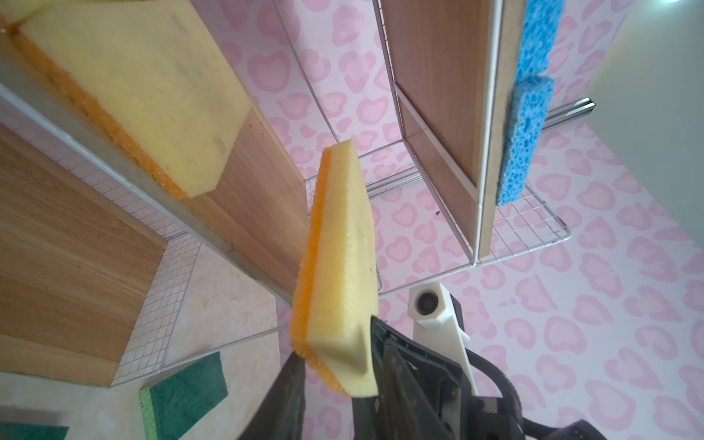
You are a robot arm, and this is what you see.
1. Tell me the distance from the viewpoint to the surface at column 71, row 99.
0.090 metres
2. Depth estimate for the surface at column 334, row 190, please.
0.125 metres
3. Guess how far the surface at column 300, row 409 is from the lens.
0.082 metres
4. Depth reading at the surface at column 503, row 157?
0.137 metres
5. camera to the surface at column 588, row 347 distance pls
0.491 metres
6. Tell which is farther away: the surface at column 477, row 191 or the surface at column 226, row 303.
the surface at column 226, row 303
